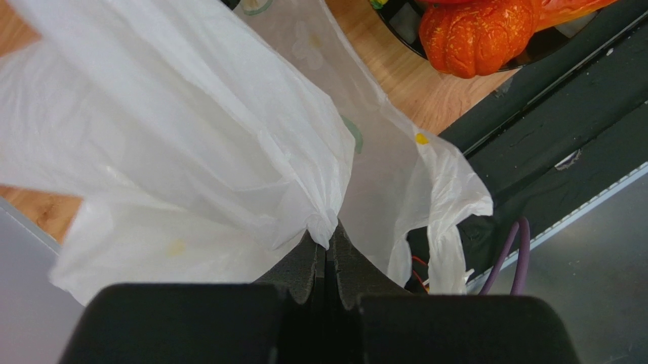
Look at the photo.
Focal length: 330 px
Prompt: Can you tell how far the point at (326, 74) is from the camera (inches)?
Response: About 10.8 inches.

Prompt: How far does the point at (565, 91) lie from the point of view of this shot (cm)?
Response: About 31.0 centimetres.

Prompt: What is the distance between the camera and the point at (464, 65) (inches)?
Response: About 9.1 inches.

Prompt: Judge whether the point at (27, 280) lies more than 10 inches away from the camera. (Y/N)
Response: Y.

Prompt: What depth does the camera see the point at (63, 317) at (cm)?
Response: About 37.9 centimetres.

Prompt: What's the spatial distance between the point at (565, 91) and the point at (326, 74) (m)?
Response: About 0.231 metres.

